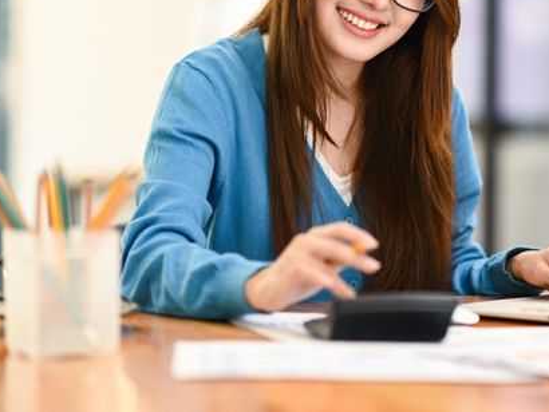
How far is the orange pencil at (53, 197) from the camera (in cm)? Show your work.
Opposite edges: (50, 171), (57, 231)
True size across the view ≈ 5.1 cm
Apparent size = √((57 − 50)² + (231 − 171)²) = 60 px
Focal length ≈ 2390 px
Distance = focal length × true size / apparent size = 2390 × 5.1 / 60 = 203.2 cm
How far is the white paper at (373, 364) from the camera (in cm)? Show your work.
Opposite edges: (170, 373), (533, 380)
True size across the view ≈ 29.6 cm
Apparent size = √((533 − 170)² + (380 − 373)²) = 363 px
Distance = focal length × true size / apparent size = 2390 × 29.6 / 363 = 194.9 cm
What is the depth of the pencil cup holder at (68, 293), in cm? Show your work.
Opposite edges: (61, 232), (61, 356)
True size across the view ≈ 10.4 cm
Apparent size = 356 − 232 = 124 px
Distance = focal length × true size / apparent size = 2390 × 10.4 / 124 = 200.5 cm
